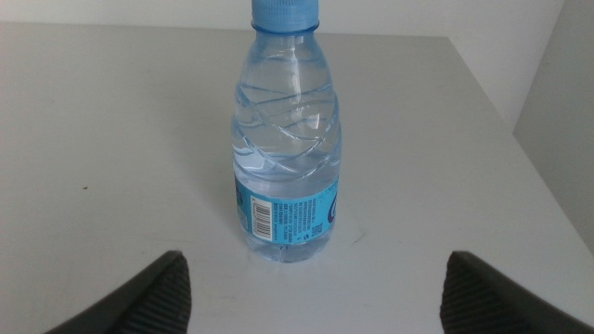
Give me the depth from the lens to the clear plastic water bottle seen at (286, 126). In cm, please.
21.7cm or so.
